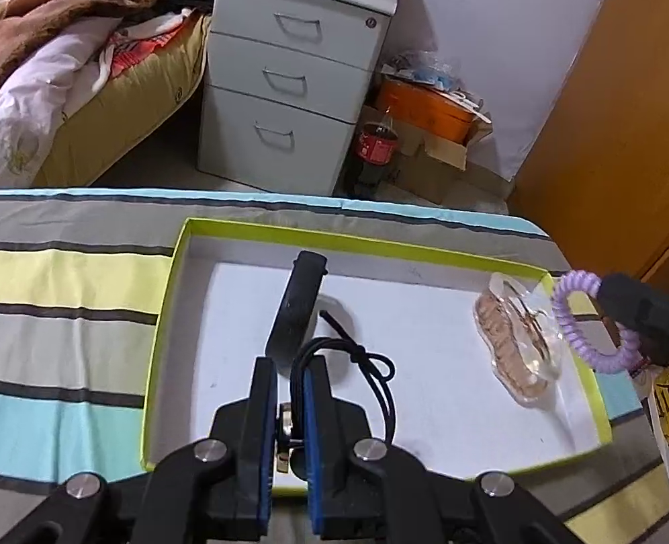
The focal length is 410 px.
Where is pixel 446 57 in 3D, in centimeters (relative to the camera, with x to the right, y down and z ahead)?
(37.7, -68.1, 117.1)

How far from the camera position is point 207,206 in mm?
288

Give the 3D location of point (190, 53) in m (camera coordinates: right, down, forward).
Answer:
(-0.315, -0.496, 0.799)

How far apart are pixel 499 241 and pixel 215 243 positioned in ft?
0.851

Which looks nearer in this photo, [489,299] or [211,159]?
[489,299]

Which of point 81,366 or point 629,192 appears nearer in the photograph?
point 81,366

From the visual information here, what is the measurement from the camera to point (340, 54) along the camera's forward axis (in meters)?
0.806

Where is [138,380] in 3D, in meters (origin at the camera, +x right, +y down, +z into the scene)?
(-0.101, 0.057, 0.192)

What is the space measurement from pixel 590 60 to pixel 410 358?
1217 millimetres

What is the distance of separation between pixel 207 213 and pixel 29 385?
169 mm

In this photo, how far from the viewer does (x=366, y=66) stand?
0.819 meters

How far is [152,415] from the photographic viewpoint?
164 millimetres

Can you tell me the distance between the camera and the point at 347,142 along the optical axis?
0.968 m

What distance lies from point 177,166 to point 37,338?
0.978 metres

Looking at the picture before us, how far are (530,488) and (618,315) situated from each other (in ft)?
0.461

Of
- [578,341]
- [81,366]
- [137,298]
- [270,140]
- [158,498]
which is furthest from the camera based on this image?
[270,140]

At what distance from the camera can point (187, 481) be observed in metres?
0.067

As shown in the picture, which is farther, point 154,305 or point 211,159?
point 211,159

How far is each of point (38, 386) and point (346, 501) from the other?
18.4cm

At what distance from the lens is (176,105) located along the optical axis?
82.2cm

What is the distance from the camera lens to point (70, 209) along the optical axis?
24.9 centimetres

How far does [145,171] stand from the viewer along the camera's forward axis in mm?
1016

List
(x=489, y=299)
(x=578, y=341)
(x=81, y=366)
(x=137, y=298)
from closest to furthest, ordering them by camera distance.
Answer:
1. (x=578, y=341)
2. (x=81, y=366)
3. (x=137, y=298)
4. (x=489, y=299)
